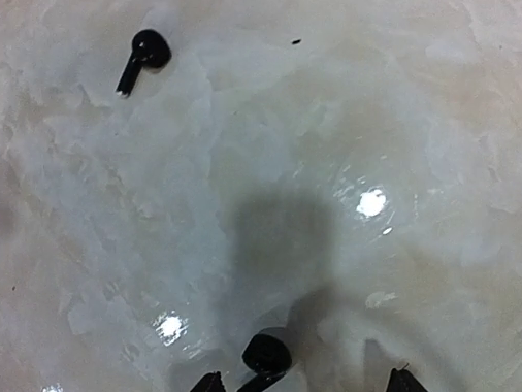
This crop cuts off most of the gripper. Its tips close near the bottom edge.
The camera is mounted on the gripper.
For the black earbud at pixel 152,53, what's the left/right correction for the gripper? Left 2.5 inches
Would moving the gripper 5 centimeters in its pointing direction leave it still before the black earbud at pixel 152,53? Yes
